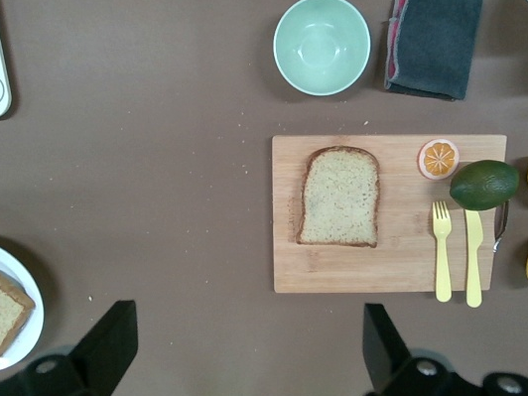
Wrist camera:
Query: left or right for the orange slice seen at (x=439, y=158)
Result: right
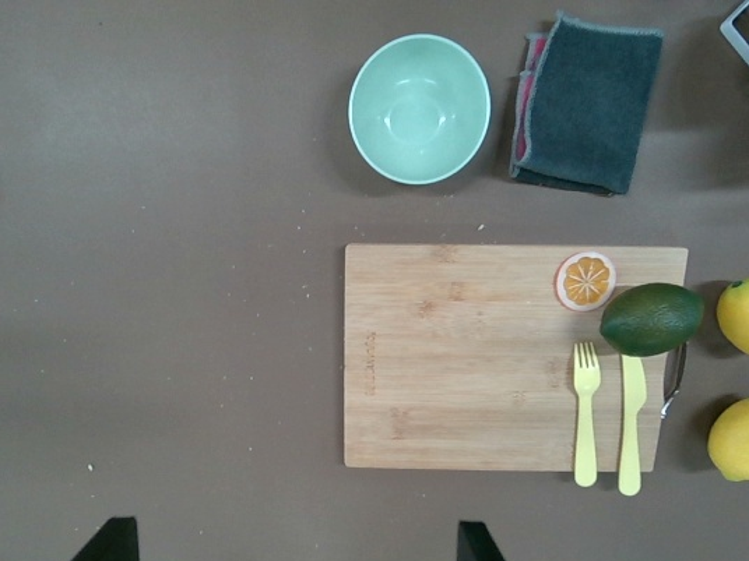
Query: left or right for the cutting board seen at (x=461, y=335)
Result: right
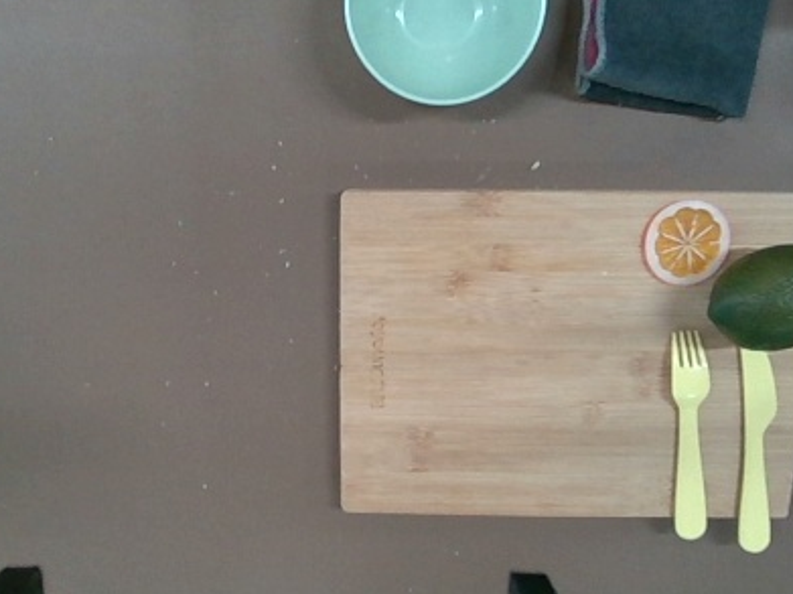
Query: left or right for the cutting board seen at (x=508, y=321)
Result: right
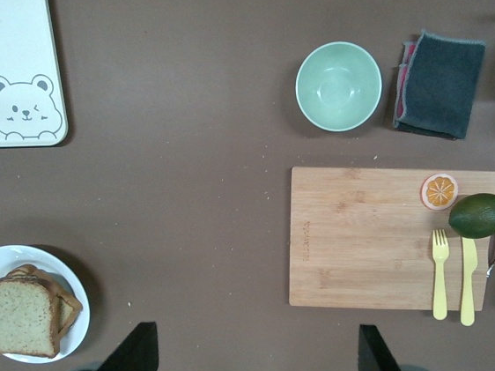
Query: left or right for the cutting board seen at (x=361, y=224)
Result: right
